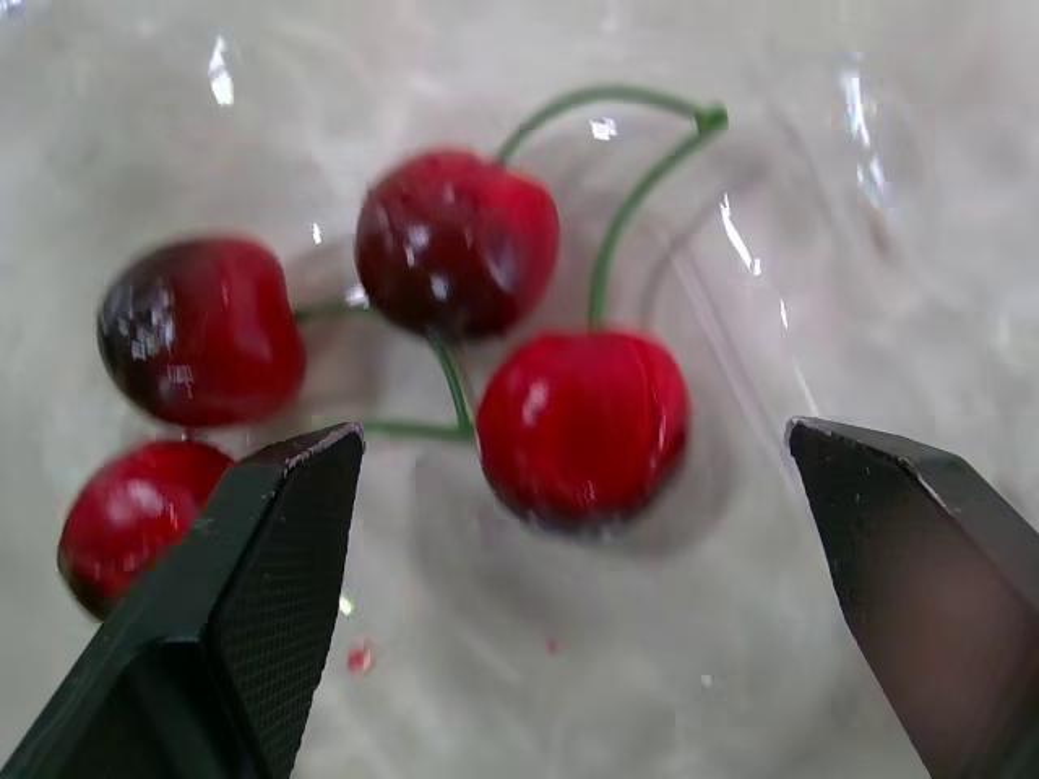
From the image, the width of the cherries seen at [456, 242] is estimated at 31 millimeters.
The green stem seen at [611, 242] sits 109 millimeters from the camera.
